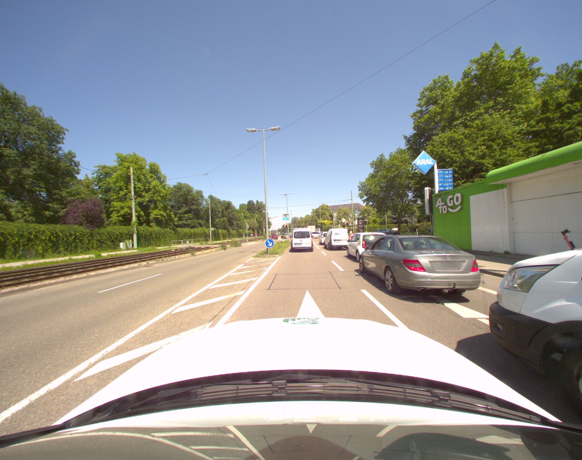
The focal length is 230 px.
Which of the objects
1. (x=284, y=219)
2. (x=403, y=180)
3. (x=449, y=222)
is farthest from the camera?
(x=403, y=180)

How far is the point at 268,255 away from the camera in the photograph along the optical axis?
48.4 ft

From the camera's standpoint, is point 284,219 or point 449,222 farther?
point 284,219

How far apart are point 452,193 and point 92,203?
33298 mm

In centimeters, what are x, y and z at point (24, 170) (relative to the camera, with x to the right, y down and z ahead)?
(-2469, -544, 2183)

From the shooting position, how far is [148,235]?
32.9 metres

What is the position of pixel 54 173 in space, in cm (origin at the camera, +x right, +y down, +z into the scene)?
(-2574, -606, 2559)

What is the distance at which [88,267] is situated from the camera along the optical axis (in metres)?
13.4

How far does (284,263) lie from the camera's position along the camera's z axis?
1127cm

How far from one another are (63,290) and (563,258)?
1115 centimetres

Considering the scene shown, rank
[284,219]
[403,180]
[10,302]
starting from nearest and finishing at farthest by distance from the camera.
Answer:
[10,302]
[284,219]
[403,180]

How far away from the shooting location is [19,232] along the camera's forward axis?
58.5ft

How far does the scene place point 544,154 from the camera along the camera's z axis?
787cm

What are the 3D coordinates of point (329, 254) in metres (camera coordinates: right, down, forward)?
(2.60, 1.62, 14.97)

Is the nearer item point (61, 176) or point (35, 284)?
point (35, 284)

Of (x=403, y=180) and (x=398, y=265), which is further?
(x=403, y=180)

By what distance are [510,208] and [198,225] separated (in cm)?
5529

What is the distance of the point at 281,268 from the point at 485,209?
11128 mm

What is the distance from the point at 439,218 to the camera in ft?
50.7

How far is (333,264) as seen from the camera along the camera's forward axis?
1039cm

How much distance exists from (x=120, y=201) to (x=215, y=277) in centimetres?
3833

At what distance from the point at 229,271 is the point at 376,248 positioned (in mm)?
5912

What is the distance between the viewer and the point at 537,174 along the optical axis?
8.96m
